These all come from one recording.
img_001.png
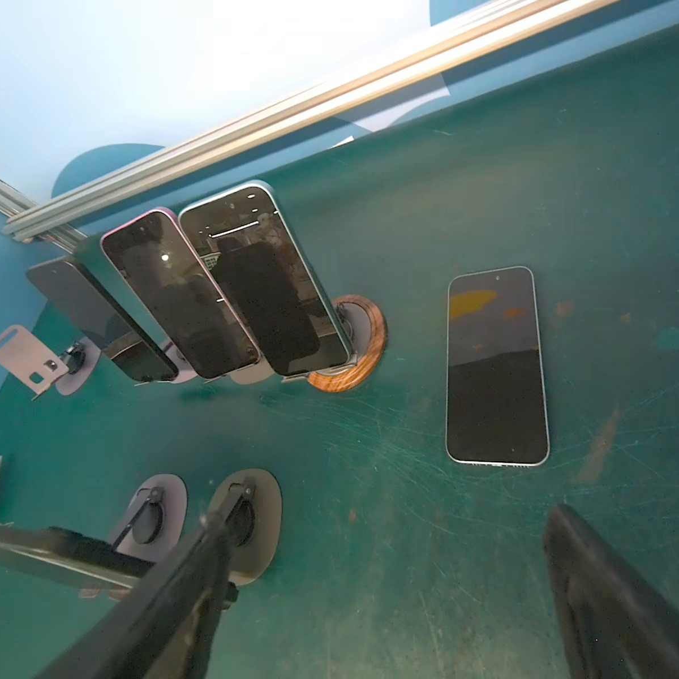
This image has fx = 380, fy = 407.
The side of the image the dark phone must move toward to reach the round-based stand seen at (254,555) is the right.
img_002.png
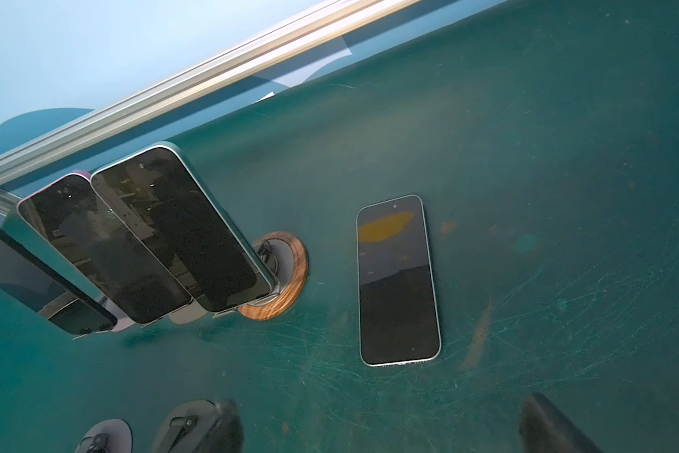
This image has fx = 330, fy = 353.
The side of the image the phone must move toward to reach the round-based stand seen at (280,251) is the left.
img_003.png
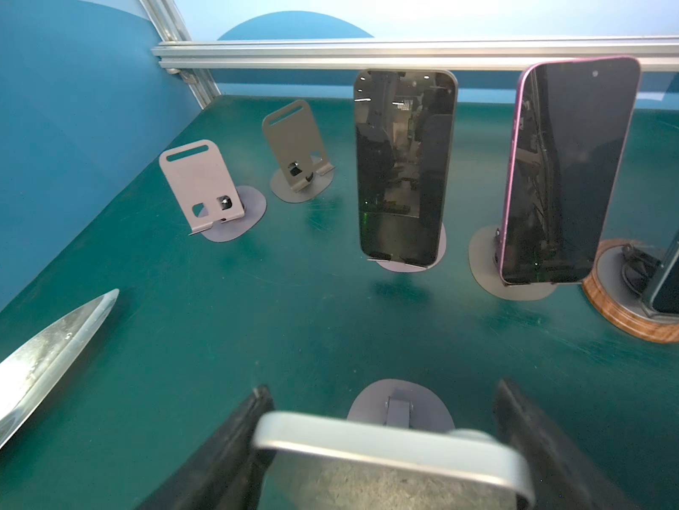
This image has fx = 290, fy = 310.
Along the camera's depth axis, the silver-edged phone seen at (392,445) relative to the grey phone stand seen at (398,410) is closer.
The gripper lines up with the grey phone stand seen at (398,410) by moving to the right.
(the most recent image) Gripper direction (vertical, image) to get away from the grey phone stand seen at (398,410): up.
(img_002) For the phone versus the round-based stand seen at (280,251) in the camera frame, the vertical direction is down.
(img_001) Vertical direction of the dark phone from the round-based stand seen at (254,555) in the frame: up
